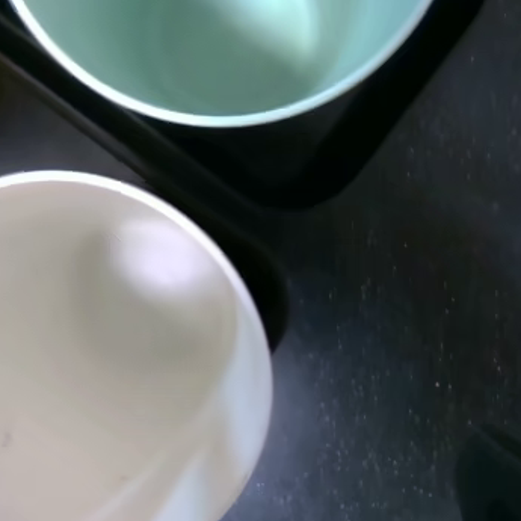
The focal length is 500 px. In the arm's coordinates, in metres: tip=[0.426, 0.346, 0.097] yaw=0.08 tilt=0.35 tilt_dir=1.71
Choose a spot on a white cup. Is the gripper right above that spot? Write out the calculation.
White cup: pixel (82, 313)
Spot straight below the gripper: (223, 346)
Error right in the picture ~ -0.044 m
Error up in the picture ~ 0.010 m
Picture right, in the arm's axes = (cos(yaw), sin(yaw)) = (cos(0.08), sin(0.08)) = (0.997, 0.080)
Picture up, in the arm's axes = (-sin(yaw), cos(yaw)) = (-0.080, 0.997)
Move = error right * picture right + error up * picture up = -0.044 * (0.997, 0.080) + 0.010 * (-0.080, 0.997) = (-0.045, 0.006) m
Goal = tip + move = (0.426, 0.346) + (-0.045, 0.006) = (0.381, 0.352) m
Length of the move = sqrt((-0.045)**2 + 0.006**2) = 0.045 m
Lined up (within 0.02 m)? 0.045 >= 0.02, so no
